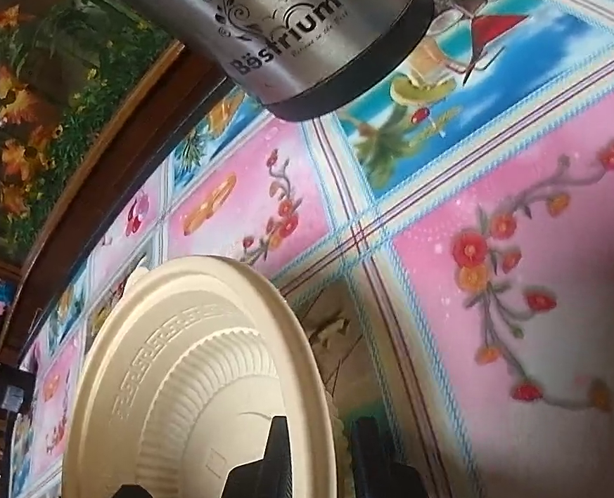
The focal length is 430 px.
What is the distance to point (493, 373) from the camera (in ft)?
0.348

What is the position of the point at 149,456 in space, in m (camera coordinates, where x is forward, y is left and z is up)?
(0.165, 0.071, -0.088)

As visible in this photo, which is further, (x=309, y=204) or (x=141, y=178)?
(x=141, y=178)

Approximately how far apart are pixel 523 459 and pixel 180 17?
0.226 metres

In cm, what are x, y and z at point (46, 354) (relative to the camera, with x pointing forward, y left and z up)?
(45.1, 32.1, -11.5)

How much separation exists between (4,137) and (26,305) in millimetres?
575

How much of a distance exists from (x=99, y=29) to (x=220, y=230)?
0.950 m

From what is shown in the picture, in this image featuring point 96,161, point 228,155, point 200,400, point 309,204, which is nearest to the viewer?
point 200,400

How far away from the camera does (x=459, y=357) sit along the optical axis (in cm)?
11.5

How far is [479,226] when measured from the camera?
0.433 ft

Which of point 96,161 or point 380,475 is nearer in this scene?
point 380,475

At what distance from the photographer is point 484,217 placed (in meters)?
0.132

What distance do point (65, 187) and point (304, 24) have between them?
3.682 ft

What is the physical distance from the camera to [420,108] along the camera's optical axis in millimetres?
180

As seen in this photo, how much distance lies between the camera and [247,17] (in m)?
0.185

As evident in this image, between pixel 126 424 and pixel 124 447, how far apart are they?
1.1 cm

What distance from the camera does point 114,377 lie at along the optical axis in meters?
0.167

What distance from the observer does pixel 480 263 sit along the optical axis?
126mm

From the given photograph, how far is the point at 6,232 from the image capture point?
1.180 meters

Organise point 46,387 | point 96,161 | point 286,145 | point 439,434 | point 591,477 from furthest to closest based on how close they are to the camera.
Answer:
1. point 96,161
2. point 46,387
3. point 286,145
4. point 439,434
5. point 591,477

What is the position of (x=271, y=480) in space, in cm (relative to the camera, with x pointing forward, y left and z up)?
(8.3, 0.8, -4.9)

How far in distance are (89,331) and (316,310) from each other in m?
0.276

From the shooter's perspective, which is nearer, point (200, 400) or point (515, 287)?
point (515, 287)
